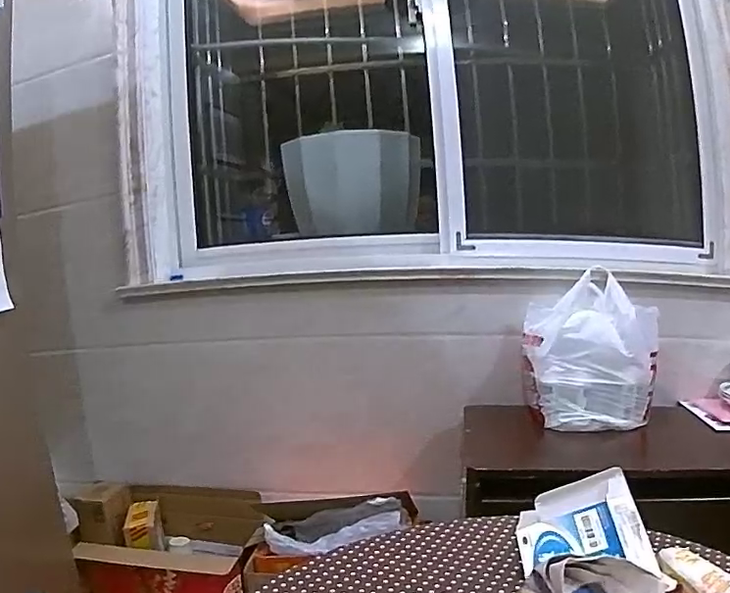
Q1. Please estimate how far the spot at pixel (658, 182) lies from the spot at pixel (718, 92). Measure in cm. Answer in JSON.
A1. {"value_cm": 29}

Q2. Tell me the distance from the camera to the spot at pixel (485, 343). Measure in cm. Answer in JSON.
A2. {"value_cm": 133}

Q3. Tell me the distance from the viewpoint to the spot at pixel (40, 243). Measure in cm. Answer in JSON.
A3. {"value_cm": 146}

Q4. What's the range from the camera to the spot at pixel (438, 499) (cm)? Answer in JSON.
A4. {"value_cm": 137}

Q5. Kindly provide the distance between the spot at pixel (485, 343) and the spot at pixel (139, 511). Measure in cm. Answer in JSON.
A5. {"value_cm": 93}

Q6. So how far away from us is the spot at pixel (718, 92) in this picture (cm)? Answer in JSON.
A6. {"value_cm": 124}

